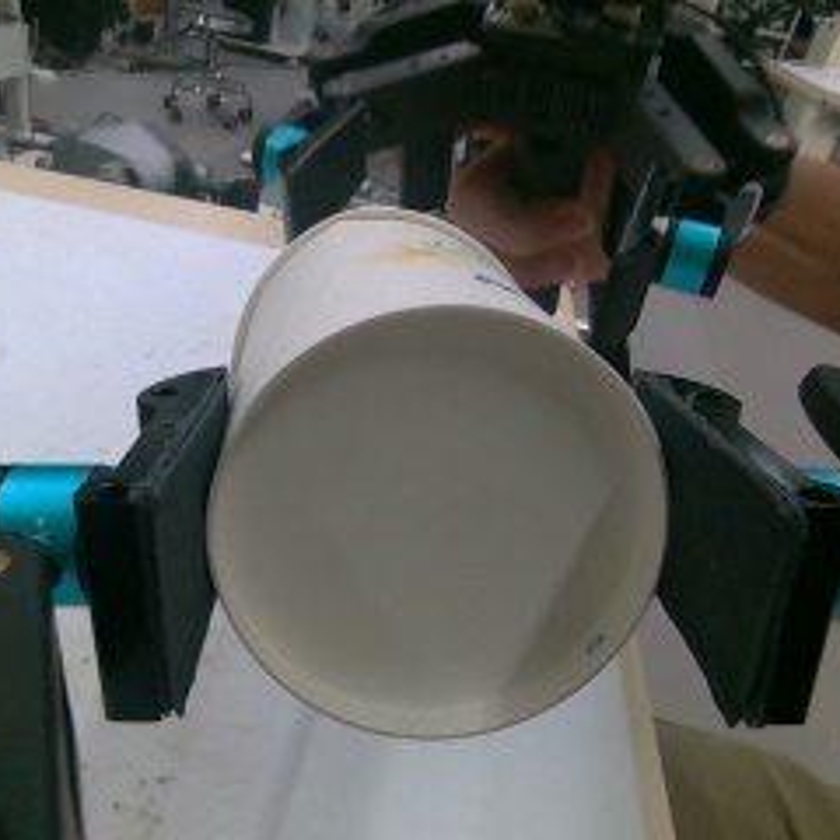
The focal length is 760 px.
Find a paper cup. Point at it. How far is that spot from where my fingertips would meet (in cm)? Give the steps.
Where the fingertips would meet: pixel (425, 470), depth ≈ 11.4 cm
Paper cup: pixel (439, 481), depth ≈ 8.1 cm
Forward = object depth - fingertip depth = 8.1 - 11.4 = -3.3 cm
Right of the fingertips ≈ -0.1 cm
Down from the fingertips ≈ -0.1 cm
Straight-line distance = sqrt(forward^2 + right^2 + down^2) = sqrt((-3.3)^2 + (-0.1)^2 + (-0.1)^2) = 3.3 cm
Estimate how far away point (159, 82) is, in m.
3.65
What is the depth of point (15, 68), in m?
2.43
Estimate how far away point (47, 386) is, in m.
0.37
